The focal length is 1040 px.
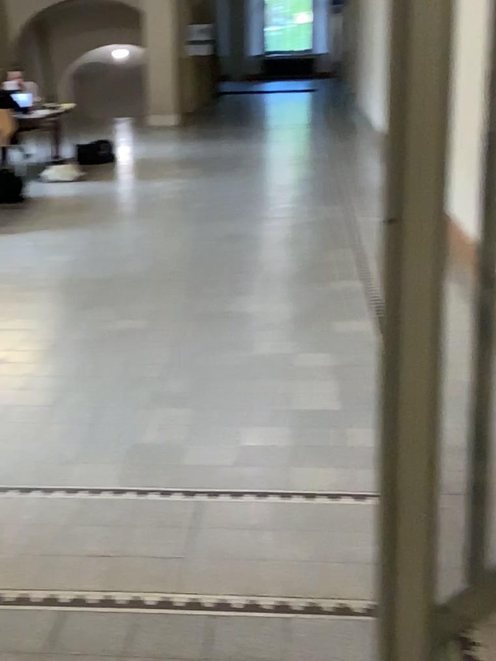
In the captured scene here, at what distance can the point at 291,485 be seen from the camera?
11.6ft

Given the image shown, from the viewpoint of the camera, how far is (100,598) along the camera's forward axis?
2.85 meters

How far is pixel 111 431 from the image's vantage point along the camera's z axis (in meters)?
4.05

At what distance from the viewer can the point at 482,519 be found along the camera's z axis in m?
2.46

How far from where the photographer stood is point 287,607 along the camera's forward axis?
2.79 m

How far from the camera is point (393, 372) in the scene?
2186mm

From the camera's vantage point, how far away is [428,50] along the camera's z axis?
78.1 inches

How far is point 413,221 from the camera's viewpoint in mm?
2074

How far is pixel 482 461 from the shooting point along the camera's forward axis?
2374mm
